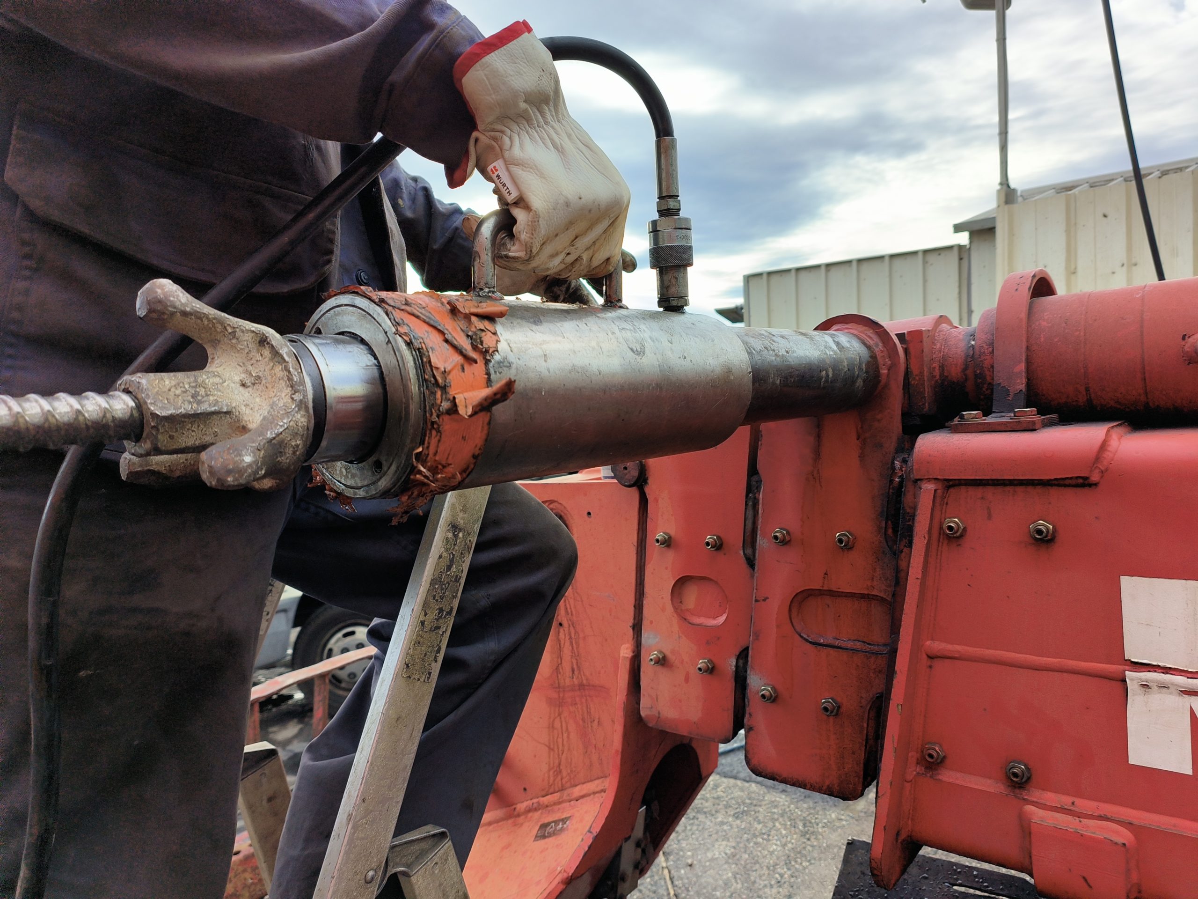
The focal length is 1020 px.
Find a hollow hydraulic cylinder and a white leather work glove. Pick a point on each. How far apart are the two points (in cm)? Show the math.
Hollow hydraulic cylinder: at (558, 385), depth ≈ 68.5 cm
White leather work glove: at (539, 161), depth ≈ 74.6 cm
Difference across the image ≈ 16.9 cm
Depth difference = 74.6 - 68.5 = 6.1 cm
Straight-line distance = √(difference across the image² + depth difference²) = √(16.9² + 6.1²) = 18.0 cm
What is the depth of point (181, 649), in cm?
80.9
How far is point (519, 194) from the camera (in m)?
0.743
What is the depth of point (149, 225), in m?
0.783
